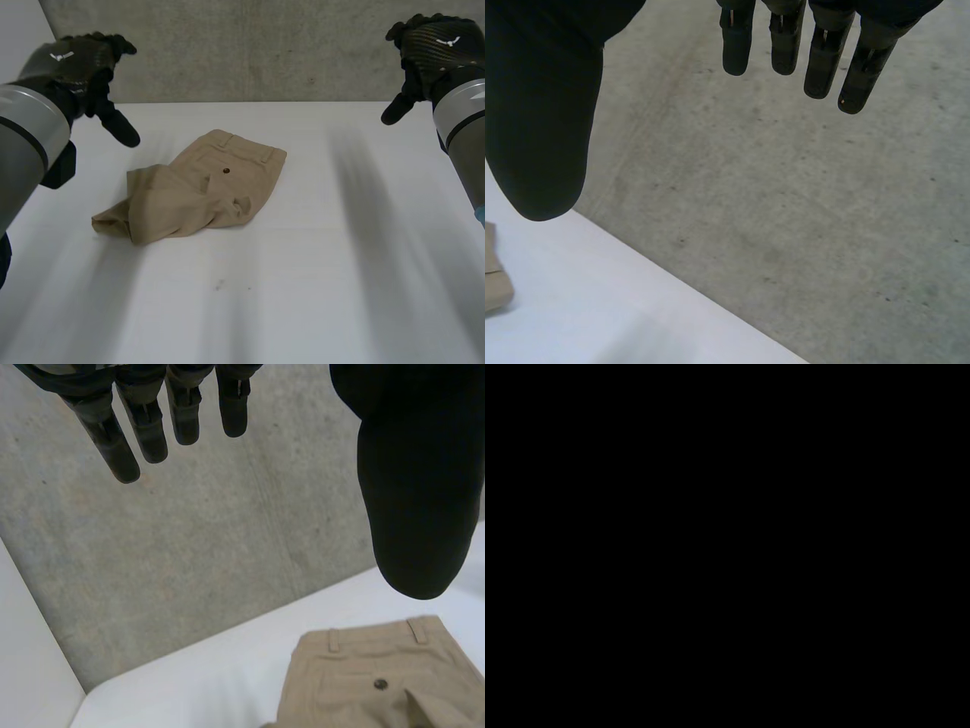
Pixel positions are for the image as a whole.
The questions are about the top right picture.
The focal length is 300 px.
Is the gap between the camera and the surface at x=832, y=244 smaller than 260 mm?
Nope.
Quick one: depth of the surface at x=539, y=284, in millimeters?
419 mm.
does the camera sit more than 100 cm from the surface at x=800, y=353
Nope.
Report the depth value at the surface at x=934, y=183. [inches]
23.1 in.
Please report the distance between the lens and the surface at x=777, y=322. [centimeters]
65.2 cm.
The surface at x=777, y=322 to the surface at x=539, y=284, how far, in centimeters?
46.8 cm.
